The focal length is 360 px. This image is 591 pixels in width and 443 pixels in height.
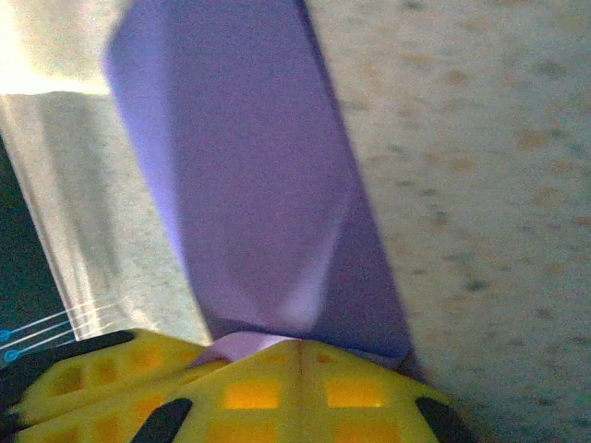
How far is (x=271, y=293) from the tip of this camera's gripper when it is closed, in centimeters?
1.9

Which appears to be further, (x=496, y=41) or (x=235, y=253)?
(x=235, y=253)

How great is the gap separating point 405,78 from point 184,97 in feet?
0.23

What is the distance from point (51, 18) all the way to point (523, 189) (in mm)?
226

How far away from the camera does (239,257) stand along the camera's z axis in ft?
0.35

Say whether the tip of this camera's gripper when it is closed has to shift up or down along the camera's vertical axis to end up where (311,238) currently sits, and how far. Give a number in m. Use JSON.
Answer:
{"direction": "up", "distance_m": 0.032}

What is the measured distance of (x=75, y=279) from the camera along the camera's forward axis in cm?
39.2

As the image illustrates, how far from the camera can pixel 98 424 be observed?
10.4 cm

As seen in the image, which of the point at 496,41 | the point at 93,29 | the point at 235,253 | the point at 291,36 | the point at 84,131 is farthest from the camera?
the point at 84,131

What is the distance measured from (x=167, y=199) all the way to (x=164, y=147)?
0.02 metres

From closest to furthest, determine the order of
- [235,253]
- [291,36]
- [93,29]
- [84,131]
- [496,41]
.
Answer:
[496,41]
[291,36]
[235,253]
[93,29]
[84,131]

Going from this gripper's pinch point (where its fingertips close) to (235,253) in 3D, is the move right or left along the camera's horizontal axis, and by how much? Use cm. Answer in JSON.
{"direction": "left", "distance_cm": 1.9}

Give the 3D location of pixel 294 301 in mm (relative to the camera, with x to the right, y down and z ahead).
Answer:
(-1, 19, 91)

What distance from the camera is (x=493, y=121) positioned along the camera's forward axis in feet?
0.16

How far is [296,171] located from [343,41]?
0.089 ft

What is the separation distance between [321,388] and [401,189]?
0.04m

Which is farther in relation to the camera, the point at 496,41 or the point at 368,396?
the point at 368,396

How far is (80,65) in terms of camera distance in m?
0.17

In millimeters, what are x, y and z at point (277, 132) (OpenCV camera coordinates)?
(-4, -20, 79)

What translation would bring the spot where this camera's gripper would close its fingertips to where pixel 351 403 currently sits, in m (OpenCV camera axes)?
(0.009, 0.001, -0.022)

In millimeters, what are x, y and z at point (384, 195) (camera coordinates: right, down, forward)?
(15, -5, 64)

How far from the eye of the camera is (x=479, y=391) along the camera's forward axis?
61mm

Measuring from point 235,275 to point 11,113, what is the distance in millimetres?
428

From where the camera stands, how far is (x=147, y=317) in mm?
210

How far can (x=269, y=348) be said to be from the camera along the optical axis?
0.08 metres

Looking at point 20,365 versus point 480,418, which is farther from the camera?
point 20,365

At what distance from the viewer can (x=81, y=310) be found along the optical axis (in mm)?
431
